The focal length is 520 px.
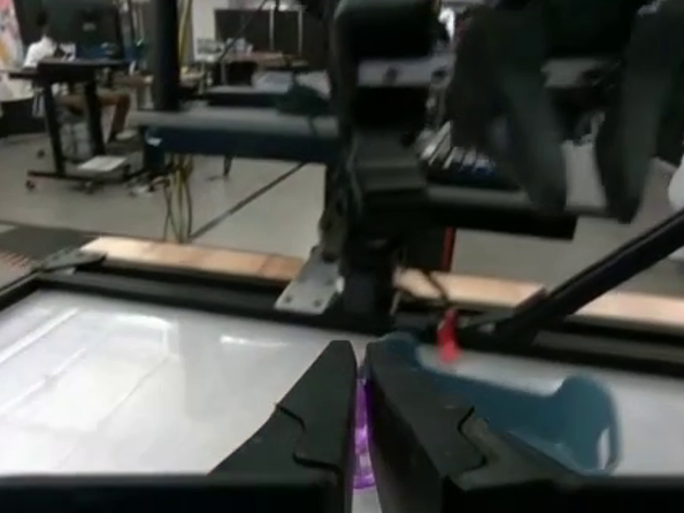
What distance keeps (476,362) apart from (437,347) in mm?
35

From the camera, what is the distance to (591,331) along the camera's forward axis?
501mm

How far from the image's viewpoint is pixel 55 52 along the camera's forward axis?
3.913 meters

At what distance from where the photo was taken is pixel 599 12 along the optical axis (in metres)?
0.210

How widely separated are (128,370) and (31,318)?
0.498ft

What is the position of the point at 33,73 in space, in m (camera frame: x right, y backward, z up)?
(-2.280, -3.746, 1.351)

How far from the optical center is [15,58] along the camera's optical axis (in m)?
5.211

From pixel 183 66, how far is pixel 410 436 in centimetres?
97.5

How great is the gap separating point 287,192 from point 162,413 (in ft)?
12.210

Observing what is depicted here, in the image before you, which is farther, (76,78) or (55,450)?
(76,78)

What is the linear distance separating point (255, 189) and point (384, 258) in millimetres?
3728

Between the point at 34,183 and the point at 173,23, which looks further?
the point at 34,183

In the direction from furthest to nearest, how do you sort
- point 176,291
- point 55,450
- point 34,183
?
point 34,183 > point 176,291 > point 55,450

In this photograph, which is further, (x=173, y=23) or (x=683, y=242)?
(x=173, y=23)

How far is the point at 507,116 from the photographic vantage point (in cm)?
19.7

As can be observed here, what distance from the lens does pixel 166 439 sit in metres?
0.352

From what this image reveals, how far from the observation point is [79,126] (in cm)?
455.0

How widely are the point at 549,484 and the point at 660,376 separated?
1.626 feet

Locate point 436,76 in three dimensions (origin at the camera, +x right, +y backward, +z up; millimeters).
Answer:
(40, -231, 78)

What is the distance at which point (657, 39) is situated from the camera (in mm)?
191

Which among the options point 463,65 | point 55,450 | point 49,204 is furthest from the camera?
point 49,204

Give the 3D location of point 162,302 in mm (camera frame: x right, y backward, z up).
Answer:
(-189, -537, -48)

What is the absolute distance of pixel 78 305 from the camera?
0.527 metres
